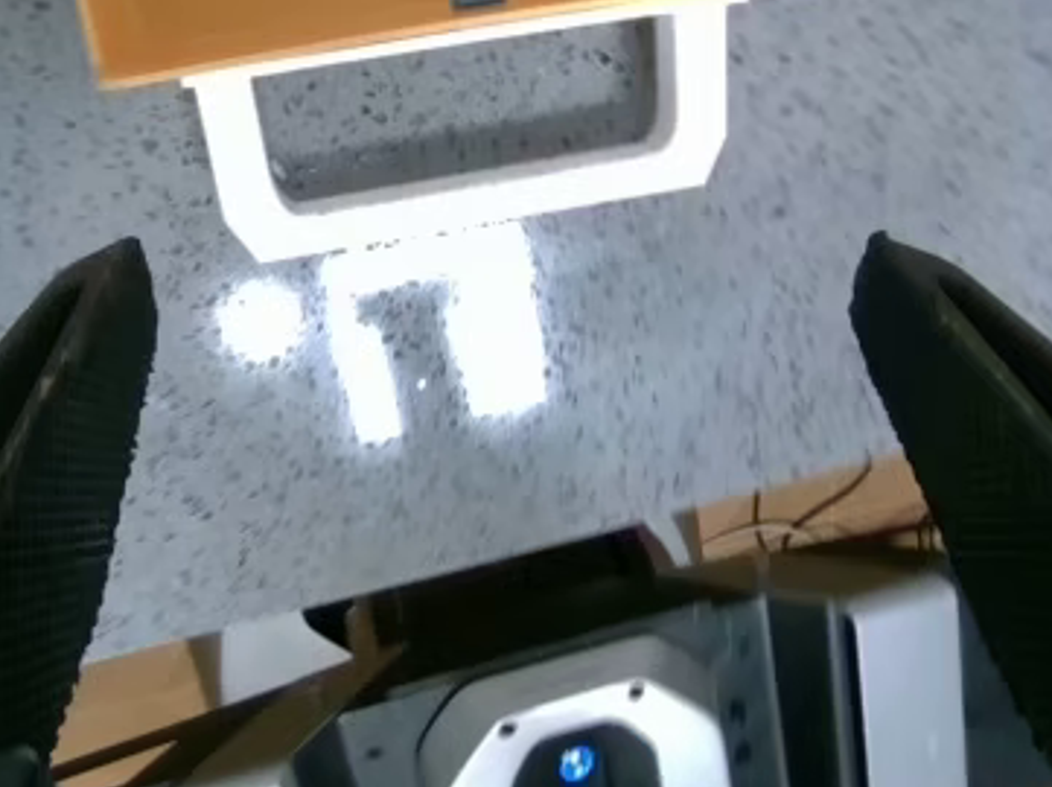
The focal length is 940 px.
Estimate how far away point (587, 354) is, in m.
0.33
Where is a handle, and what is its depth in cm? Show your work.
Position in the image: (284, 228)
Opposite edges: (214, 171), (726, 84)
Size in pixels = √((726 - 214)² + (171 - 84)²) = 519 px
Physical size ≈ 14.5 cm
Distance from the camera = focal length · physical size / size in pixels = 940 · 14.5 / 519 = 26.3 cm
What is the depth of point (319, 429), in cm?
31.8
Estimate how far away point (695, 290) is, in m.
0.33
